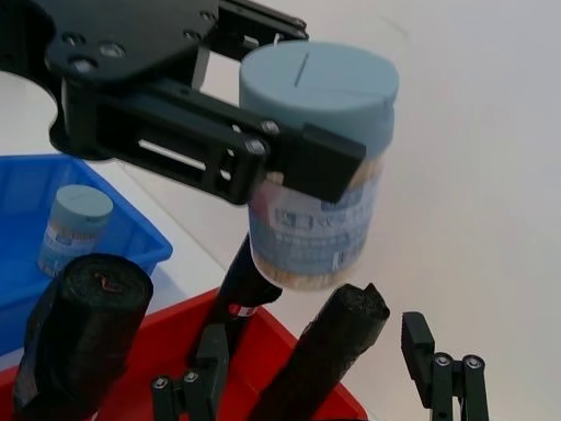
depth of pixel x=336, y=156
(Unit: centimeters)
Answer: The depth is 12.2cm.
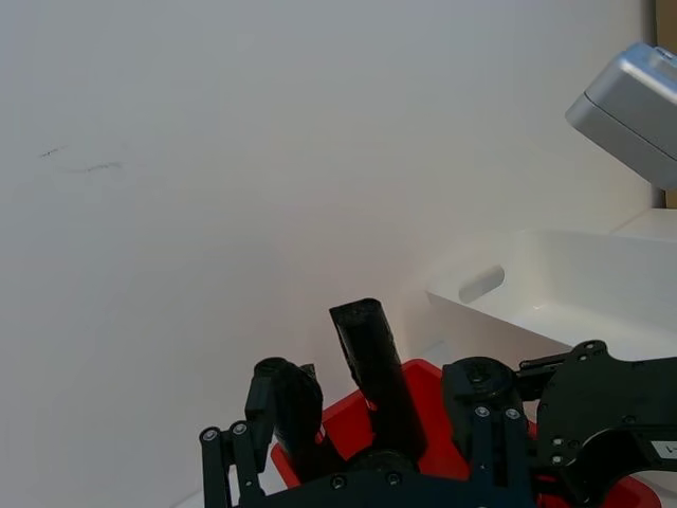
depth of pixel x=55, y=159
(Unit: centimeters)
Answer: The depth is 36.4cm.
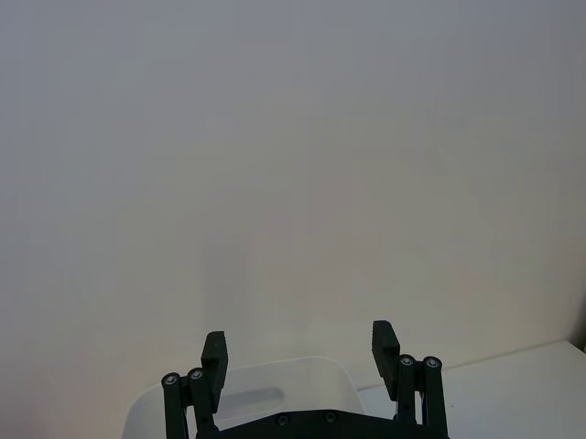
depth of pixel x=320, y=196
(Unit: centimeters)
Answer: The depth is 33.3cm.
